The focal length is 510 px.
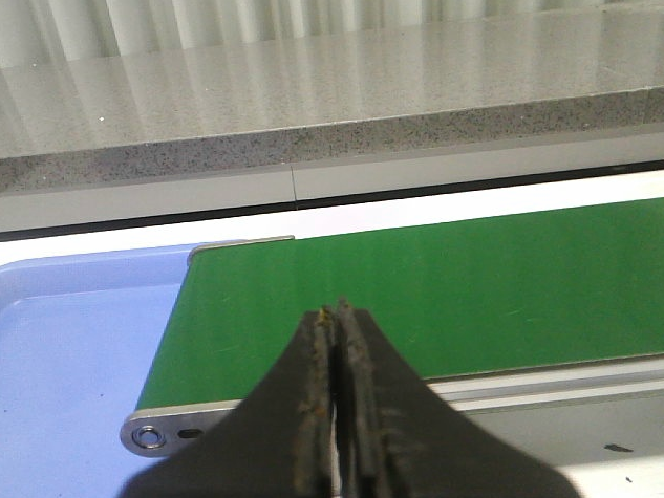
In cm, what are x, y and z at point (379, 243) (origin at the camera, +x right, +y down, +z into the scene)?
(3.3, -0.4, 35.8)

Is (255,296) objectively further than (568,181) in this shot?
No

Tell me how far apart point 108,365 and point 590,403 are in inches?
12.29

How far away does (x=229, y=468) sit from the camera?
6.2cm

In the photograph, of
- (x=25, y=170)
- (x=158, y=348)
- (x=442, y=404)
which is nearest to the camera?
(x=442, y=404)

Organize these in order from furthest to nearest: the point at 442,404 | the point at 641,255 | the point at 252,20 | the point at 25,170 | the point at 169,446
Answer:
the point at 252,20 > the point at 25,170 > the point at 641,255 > the point at 169,446 > the point at 442,404

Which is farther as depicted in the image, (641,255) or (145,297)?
(145,297)

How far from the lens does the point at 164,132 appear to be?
549 millimetres

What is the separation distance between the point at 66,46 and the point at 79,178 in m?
0.63

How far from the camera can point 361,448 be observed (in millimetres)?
75

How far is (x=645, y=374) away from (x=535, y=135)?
1.165 feet

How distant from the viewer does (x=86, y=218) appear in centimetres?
56.8

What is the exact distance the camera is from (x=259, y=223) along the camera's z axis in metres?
0.55

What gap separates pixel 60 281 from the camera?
0.46m

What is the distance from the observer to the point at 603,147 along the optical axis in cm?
56.0

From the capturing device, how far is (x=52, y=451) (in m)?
0.32

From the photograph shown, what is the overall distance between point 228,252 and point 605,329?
0.24m

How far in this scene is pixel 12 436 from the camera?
0.33 meters

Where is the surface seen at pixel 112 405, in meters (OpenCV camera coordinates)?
(-0.144, 0.103, 0.346)

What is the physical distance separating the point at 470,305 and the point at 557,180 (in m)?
0.35

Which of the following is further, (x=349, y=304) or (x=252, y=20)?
(x=252, y=20)

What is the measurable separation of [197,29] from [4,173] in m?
0.60

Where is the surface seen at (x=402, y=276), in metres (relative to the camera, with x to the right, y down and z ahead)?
(0.044, 0.017, 0.321)
